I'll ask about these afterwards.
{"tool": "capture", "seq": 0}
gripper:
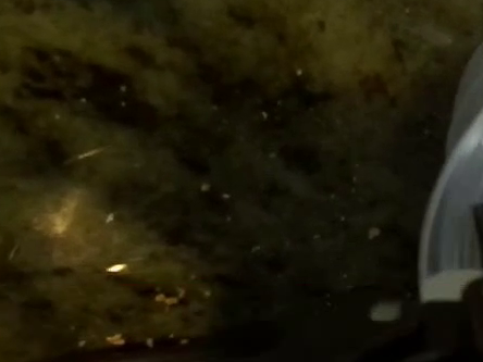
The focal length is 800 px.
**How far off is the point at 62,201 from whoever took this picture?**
About 253 millimetres from the camera.

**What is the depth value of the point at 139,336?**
280 millimetres.

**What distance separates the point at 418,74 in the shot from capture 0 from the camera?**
Approximately 244 millimetres.

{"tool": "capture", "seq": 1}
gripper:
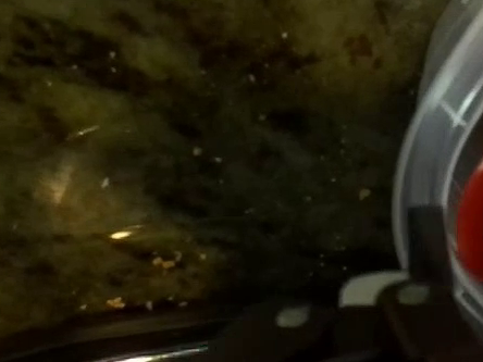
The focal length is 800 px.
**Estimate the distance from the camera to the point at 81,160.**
260 millimetres from the camera.

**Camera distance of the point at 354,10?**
Depth: 244 millimetres.

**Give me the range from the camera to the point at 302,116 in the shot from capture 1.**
It's about 260 millimetres away.

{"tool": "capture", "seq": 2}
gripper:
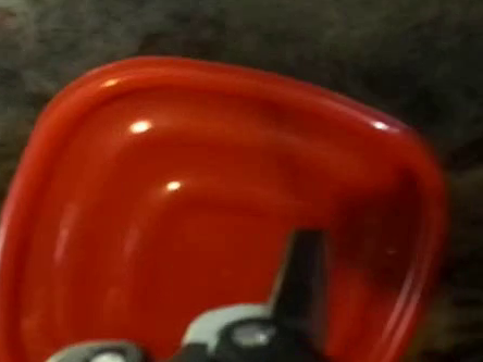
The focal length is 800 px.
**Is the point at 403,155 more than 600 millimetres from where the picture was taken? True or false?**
False.

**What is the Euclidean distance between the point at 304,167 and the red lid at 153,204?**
My estimate is 54 millimetres.

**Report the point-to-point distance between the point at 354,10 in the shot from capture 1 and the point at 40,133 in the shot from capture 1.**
Just about 101 millimetres.

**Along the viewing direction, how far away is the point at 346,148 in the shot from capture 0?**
The depth is 254 millimetres.

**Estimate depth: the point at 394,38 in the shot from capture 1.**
That's 249 millimetres.

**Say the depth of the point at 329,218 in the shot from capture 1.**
280 millimetres from the camera.

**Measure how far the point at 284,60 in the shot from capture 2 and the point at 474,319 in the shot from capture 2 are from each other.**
Roughly 139 millimetres.

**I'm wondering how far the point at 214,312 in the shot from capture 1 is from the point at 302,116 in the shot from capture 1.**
Around 72 millimetres, point to point.

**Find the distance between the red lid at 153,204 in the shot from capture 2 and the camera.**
About 293 millimetres.

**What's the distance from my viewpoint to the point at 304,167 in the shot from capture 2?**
288 millimetres from the camera.

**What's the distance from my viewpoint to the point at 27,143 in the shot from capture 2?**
Looks like 298 millimetres.

